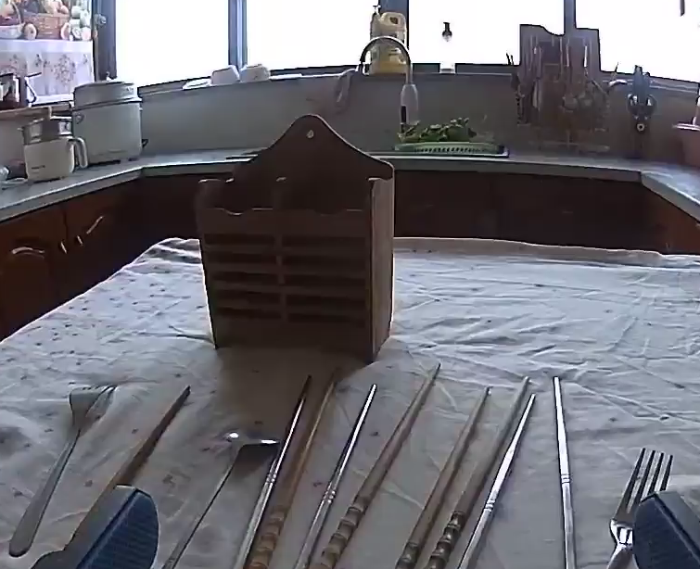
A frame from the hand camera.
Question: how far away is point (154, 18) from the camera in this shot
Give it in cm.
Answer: It's about 229.3 centimeters away.

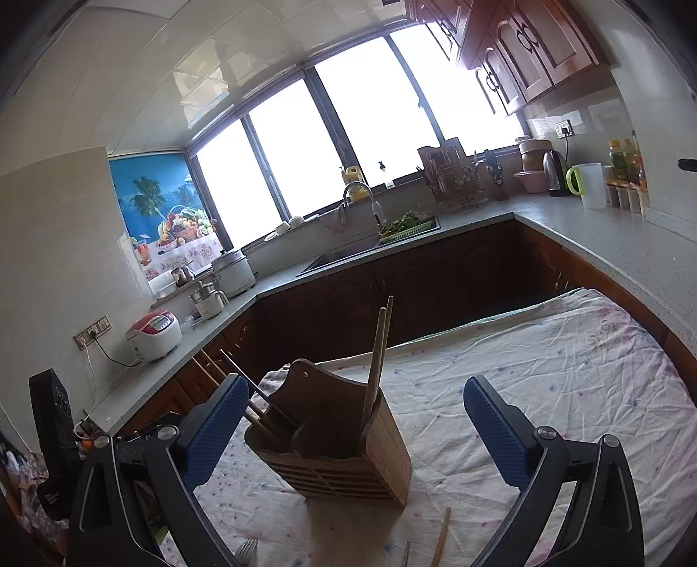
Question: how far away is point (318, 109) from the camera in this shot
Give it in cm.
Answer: It's about 162.9 centimeters away.

